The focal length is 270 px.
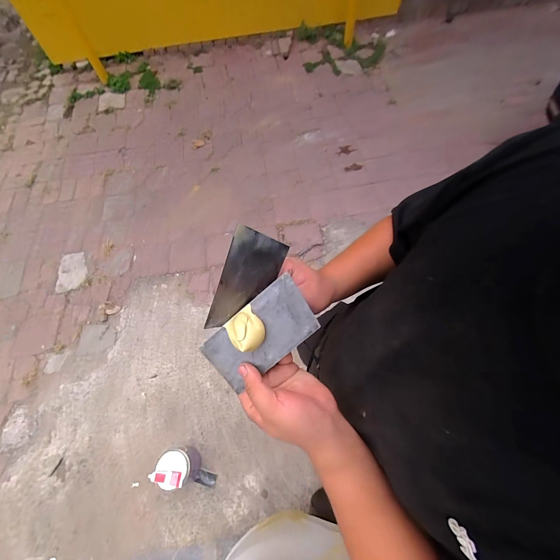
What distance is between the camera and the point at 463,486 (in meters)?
0.20

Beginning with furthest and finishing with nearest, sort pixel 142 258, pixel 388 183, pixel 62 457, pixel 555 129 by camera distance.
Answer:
pixel 388 183 → pixel 142 258 → pixel 62 457 → pixel 555 129

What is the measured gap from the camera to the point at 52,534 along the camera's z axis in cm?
119.4

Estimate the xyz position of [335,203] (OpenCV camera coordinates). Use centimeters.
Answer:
(39.5, -54.4, 191.5)

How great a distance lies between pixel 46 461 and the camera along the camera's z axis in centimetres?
131.3

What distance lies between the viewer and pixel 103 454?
1317 mm

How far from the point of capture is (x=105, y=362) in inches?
59.27

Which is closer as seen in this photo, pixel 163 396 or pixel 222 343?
pixel 222 343

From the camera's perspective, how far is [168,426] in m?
1.37

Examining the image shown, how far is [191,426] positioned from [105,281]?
103.1 centimetres

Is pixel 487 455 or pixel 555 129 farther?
pixel 555 129

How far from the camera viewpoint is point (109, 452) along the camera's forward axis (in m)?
1.32

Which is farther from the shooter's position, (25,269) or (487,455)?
(25,269)

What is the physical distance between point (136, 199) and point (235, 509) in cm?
194.9

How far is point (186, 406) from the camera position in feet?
4.61

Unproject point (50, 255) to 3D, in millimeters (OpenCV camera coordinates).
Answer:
(-1537, -165, 1804)

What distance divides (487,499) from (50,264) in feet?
7.57

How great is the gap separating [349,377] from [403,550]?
0.17m

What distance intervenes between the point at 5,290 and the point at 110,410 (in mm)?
1087

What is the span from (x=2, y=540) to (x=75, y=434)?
1.528 feet

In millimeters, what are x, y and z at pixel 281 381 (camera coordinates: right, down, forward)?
(2, 125, 333)

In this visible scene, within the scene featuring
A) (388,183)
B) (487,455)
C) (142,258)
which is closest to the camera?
(487,455)

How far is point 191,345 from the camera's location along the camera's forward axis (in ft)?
5.01
